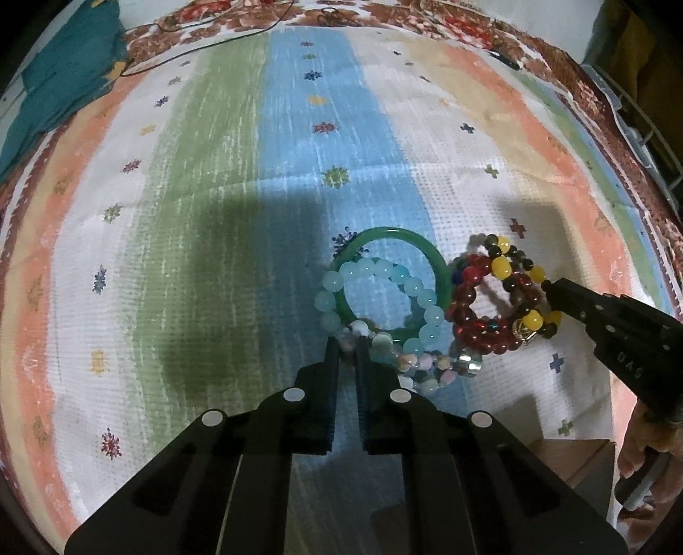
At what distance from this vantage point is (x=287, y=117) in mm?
200

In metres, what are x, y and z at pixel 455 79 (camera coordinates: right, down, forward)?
(0.160, -0.296, 0.273)

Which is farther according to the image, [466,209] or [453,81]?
[453,81]

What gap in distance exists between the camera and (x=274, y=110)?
0.665 feet

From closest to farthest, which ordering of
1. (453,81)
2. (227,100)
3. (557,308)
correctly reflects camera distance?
(557,308)
(227,100)
(453,81)

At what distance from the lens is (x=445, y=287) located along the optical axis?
157 millimetres

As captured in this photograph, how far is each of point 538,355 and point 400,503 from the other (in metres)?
0.138

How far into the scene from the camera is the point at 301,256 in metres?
0.158

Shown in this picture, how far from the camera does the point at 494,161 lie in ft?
0.674

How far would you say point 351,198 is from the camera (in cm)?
17.5

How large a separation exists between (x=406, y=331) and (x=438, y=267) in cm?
4.8

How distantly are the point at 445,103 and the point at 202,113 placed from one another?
26.5cm

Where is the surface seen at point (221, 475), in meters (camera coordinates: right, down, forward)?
(-0.033, 0.052, 0.050)

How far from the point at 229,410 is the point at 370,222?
0.143 m

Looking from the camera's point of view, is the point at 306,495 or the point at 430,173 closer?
the point at 306,495

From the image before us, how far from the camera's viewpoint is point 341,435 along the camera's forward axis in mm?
124

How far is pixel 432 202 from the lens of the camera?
0.179m
